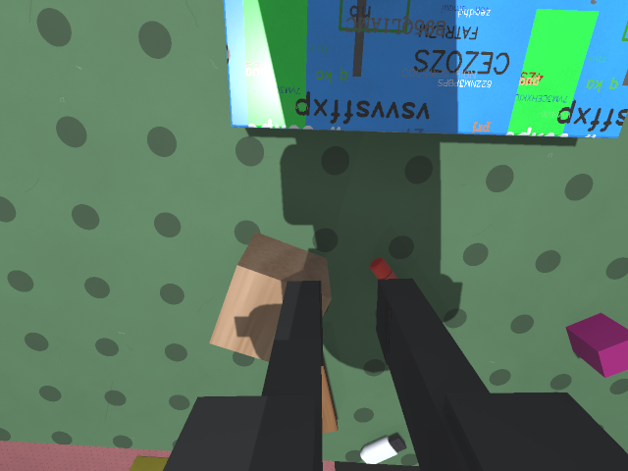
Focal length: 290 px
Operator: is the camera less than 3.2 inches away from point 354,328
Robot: no
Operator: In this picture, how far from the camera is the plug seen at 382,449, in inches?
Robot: Its depth is about 9 inches.
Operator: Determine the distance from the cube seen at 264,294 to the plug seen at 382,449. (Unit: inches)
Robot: Roughly 7 inches.
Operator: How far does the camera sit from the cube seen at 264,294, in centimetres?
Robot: Its depth is about 14 centimetres.
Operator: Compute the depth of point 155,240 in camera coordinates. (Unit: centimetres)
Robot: 18 centimetres or so.
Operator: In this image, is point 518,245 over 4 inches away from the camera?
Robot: yes
